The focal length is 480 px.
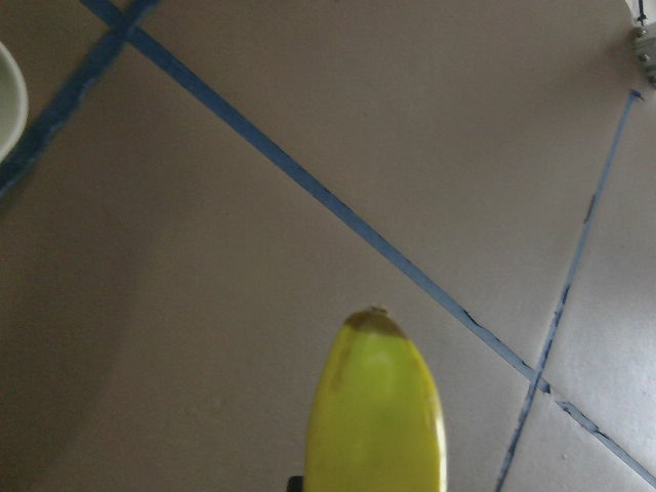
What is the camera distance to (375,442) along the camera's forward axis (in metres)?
0.126

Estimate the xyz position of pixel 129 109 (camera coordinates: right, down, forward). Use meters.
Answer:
(-0.098, -0.069, 0.235)

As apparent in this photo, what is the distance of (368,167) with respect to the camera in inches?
12.53

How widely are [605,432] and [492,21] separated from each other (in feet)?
1.379

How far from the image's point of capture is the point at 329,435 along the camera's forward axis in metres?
0.132

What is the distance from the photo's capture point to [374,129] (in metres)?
0.321

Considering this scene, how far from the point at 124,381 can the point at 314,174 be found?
15.6 centimetres

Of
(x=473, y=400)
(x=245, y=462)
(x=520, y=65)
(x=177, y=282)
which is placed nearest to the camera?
(x=177, y=282)

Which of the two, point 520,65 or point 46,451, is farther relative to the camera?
point 520,65

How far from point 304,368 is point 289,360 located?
1.3 cm

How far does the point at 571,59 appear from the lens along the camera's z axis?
0.452 m

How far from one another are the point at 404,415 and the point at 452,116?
0.937ft

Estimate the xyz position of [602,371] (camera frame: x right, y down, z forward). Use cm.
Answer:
(28.2, 12.7, 48.9)

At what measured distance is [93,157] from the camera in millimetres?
227

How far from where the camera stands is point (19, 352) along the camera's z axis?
211mm

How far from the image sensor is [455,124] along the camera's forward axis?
0.365 meters

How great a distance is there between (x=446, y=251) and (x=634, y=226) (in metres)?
0.301

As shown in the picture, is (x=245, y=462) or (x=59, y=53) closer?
(x=59, y=53)

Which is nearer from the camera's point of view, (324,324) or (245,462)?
(245,462)

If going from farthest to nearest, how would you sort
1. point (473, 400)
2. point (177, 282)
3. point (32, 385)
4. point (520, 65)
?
point (520, 65) > point (473, 400) > point (177, 282) > point (32, 385)

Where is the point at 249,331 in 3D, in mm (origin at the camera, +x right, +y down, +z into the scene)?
(-45, 47, 272)

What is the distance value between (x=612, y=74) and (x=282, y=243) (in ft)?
1.398

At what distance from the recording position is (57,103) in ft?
0.715
